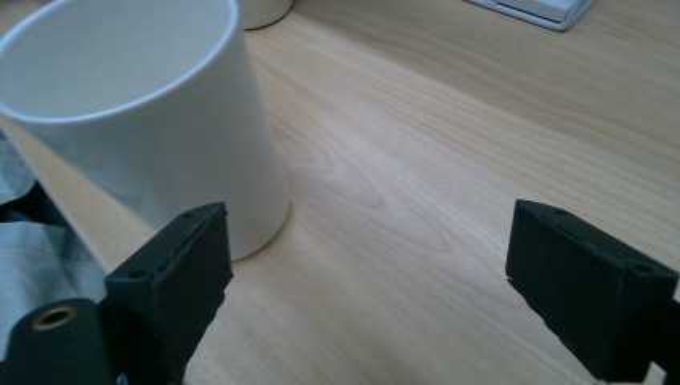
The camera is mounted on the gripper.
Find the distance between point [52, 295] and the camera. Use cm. 22.8 cm.
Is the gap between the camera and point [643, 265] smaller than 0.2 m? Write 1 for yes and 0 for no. 1
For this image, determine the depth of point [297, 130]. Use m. 0.217 m.
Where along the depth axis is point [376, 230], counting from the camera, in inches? 7.0 in.
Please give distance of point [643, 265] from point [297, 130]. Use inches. 7.2 in.
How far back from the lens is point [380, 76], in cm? 23.9 cm.
